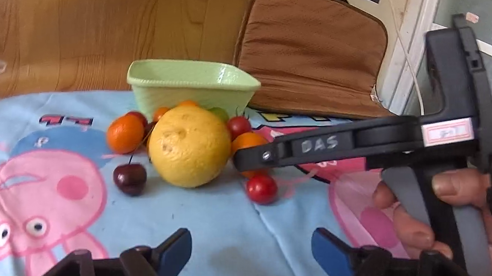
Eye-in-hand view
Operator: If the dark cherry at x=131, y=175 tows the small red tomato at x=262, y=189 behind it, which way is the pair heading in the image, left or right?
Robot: Left
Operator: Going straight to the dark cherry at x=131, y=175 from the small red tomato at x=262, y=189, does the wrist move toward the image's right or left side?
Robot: Left
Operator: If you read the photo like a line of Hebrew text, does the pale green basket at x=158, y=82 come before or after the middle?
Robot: After
